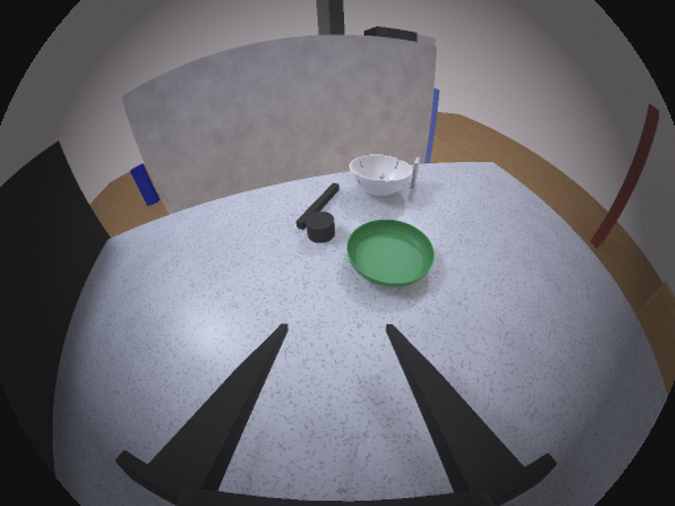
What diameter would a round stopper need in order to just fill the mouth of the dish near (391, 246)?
0.098 m
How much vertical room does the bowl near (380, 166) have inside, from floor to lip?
0.042 m
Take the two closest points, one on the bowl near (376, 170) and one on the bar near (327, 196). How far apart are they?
0.027 m
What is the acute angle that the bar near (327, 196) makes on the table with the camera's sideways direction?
64 deg
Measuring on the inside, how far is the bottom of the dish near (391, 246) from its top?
0.016 m
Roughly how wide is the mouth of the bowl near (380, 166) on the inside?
0.097 m
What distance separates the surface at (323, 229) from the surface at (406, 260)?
0.105 m
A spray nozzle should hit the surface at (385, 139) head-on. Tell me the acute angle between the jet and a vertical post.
90 deg
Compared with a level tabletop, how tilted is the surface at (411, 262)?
0 deg
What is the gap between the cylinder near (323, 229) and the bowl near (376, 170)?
0.076 m
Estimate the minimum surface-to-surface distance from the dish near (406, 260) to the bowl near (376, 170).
0.061 m
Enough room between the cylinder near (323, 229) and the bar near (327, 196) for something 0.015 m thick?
Nope
